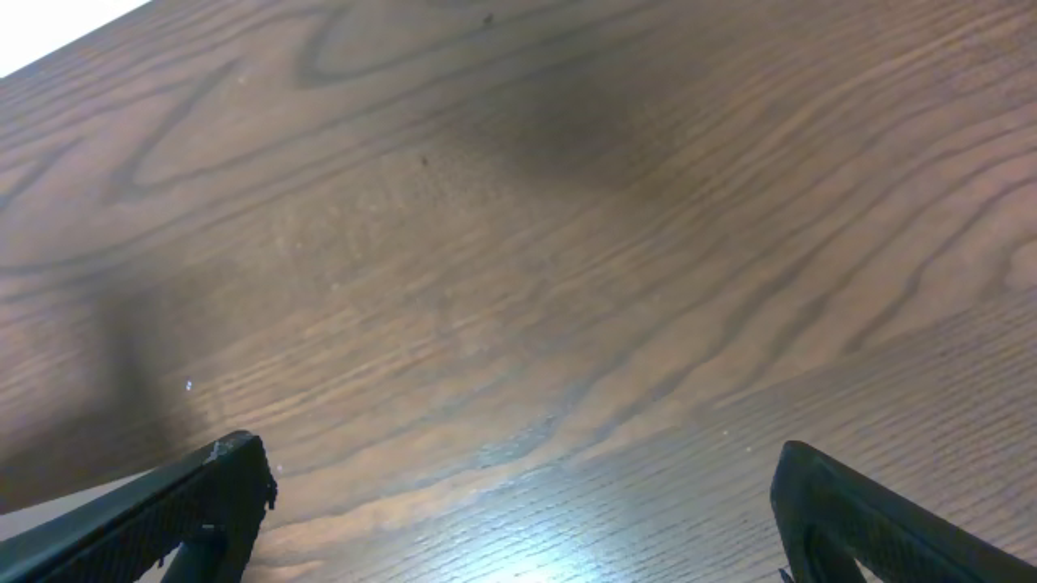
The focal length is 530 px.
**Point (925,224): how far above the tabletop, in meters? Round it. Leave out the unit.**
0.00

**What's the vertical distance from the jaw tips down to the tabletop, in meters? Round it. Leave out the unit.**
0.17

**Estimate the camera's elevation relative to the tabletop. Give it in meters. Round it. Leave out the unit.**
0.27

